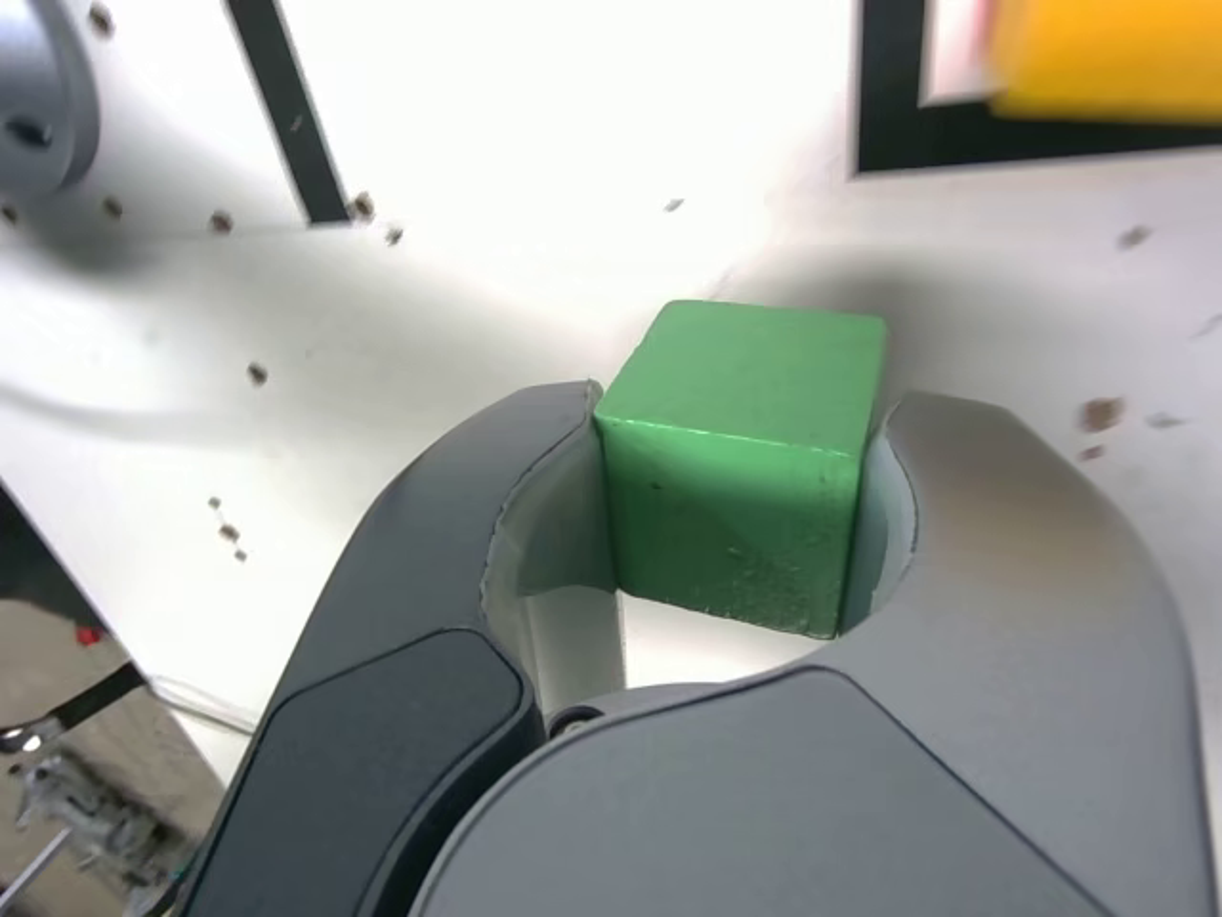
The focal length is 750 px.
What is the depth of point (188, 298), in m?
0.309
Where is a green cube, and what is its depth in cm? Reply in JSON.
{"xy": [743, 461], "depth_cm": 10.3}
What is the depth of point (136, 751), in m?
2.619
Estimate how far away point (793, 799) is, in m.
0.054
